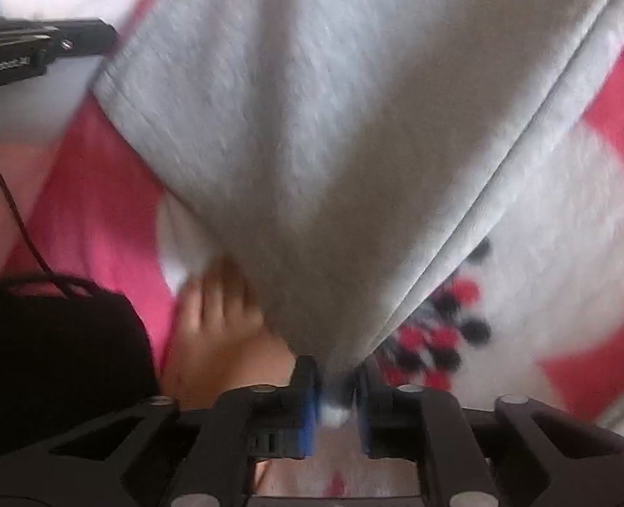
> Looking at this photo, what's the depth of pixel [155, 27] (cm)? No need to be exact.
23 cm
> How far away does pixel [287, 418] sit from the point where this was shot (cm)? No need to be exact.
10 cm
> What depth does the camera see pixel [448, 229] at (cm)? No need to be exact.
14 cm
